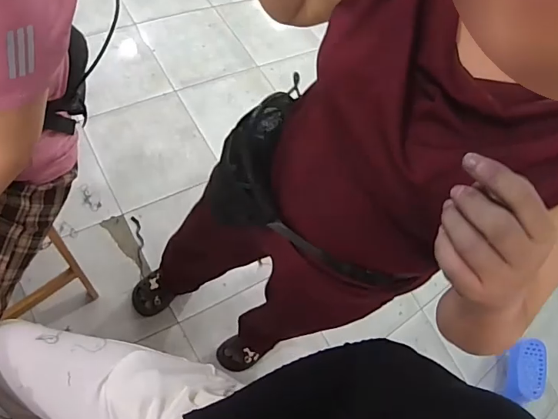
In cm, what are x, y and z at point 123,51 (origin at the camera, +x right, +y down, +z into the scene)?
(-66.1, -66.9, 186.9)

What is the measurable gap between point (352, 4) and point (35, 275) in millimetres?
1344

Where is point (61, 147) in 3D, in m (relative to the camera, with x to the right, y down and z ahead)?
(-0.311, -0.083, 0.625)

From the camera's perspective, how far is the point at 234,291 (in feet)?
5.213

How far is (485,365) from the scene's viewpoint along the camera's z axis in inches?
69.63

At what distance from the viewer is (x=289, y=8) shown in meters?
0.582

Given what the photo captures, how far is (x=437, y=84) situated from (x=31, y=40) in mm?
378

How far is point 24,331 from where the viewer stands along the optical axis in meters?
0.642

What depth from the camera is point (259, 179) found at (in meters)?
0.623

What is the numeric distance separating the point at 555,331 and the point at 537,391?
72.7 centimetres

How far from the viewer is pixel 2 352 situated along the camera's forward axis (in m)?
0.599

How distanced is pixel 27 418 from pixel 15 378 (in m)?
0.109

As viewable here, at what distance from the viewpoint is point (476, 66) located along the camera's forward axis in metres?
0.407

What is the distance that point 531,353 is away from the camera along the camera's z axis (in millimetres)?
1671

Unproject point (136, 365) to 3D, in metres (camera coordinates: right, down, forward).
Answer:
(-0.183, 0.215, 0.593)

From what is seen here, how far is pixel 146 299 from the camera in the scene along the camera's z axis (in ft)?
4.613
